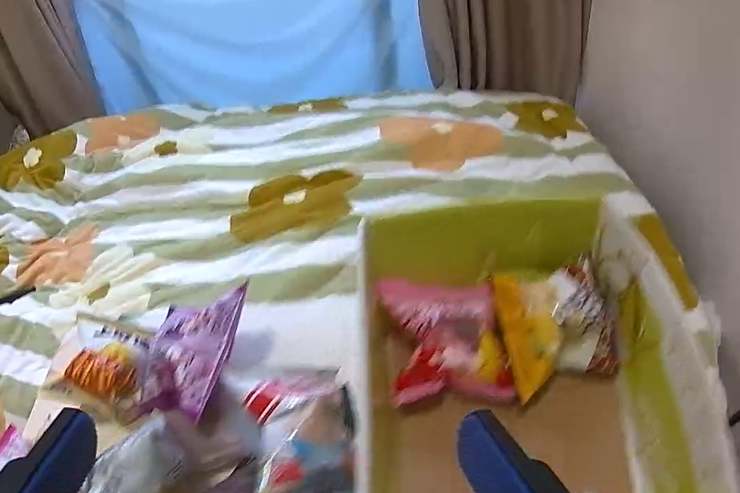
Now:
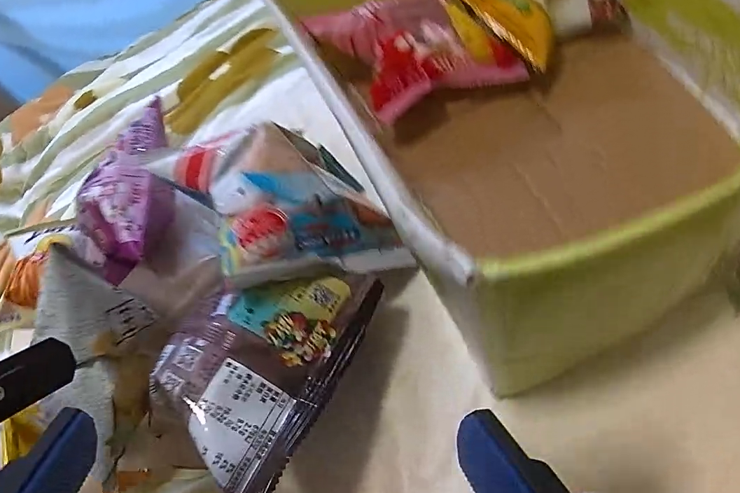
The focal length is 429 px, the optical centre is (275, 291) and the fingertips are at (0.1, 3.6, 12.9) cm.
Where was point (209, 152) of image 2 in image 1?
[275, 401]
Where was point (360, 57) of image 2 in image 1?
[405, 331]
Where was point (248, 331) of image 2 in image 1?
out of view
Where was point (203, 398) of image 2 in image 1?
out of view
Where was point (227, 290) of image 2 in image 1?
out of view
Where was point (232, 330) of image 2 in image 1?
out of view
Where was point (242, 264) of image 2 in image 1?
out of view
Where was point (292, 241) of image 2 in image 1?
[301, 487]
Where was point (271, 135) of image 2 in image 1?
[318, 412]
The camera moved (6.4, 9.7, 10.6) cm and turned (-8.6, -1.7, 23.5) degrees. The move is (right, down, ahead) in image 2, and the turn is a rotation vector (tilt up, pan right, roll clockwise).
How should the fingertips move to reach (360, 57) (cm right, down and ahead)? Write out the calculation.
Match in image 1: (405, 331)
Lens distortion: too large to triangulate
Estimated depth ≈ 27.3 cm
Right of the camera ≈ 6.2 cm
Down from the camera ≈ -16.9 cm
Offset = (right, down, depth) - fingertips = (6.2, -16.9, 27.3) - (0.1, 3.6, 12.9) = (6.1, -20.5, 14.4) cm
Would the fingertips close on that exact spot? no
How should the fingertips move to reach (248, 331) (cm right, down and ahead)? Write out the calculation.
Match in image 1: out of view, so can't triangulate
Estimated depth ≈ 17.6 cm
Right of the camera = (x - centre x) * depth / focal length = (248 - 275) * 17.6 / 429 = -1.1 cm
Down from the camera = (y - centre y) * depth / focal length = (331 - 291) * 17.6 / 429 = 1.6 cm
Offset = (right, down, depth) - fingertips = (-1.1, 1.6, 17.6) - (0.1, 3.6, 12.9) = (-1.2, -2.0, 4.7) cm
Would the fingertips close on that exact spot? no
